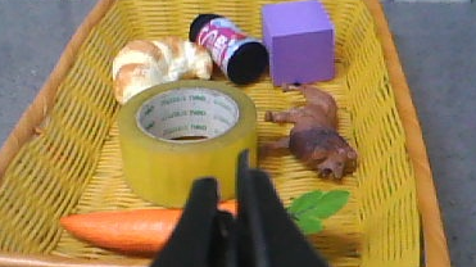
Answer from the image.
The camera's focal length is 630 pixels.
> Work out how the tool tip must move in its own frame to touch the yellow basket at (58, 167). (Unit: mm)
129 mm to the left; 182 mm down; 322 mm forward
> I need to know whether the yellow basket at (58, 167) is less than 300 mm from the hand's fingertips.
no
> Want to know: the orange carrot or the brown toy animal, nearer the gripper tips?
the orange carrot
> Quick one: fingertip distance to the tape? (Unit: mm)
roughly 430 mm
